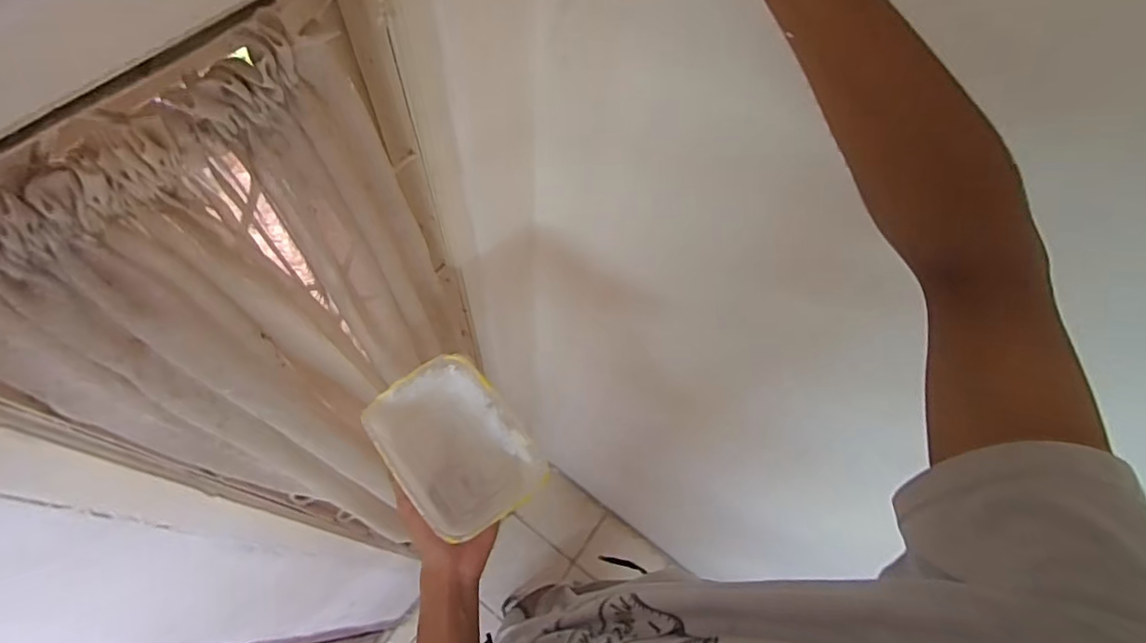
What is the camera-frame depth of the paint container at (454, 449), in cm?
54.4
